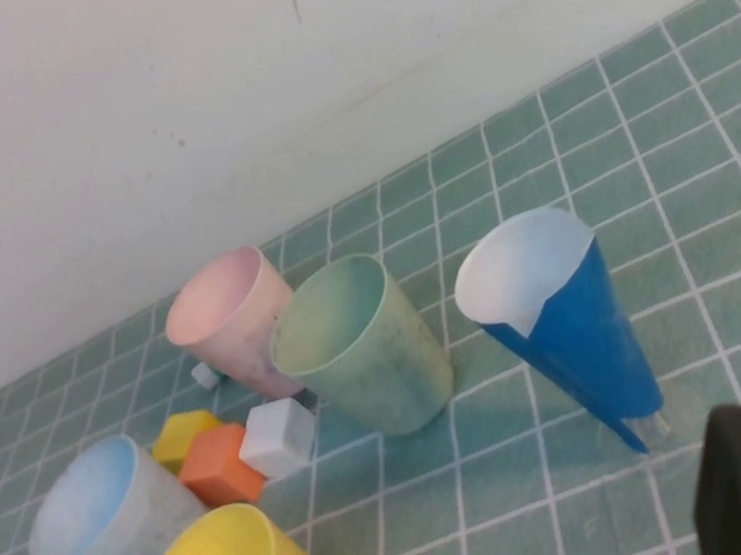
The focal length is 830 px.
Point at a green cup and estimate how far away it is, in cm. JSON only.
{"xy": [366, 340], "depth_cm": 42.0}
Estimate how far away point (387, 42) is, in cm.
62.0
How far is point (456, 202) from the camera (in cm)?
60.7
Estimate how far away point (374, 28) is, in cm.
61.3
